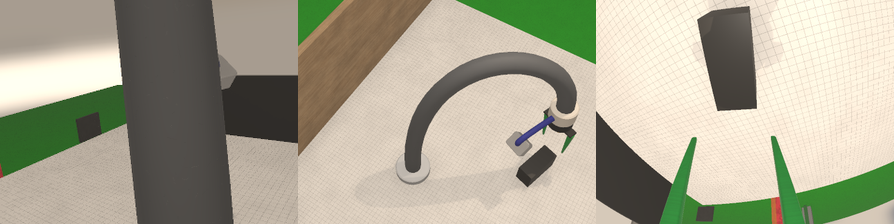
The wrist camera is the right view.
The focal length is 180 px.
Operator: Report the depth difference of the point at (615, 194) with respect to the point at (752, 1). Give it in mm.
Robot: 241
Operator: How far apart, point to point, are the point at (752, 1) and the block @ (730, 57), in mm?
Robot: 75
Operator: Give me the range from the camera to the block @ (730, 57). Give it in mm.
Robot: 149
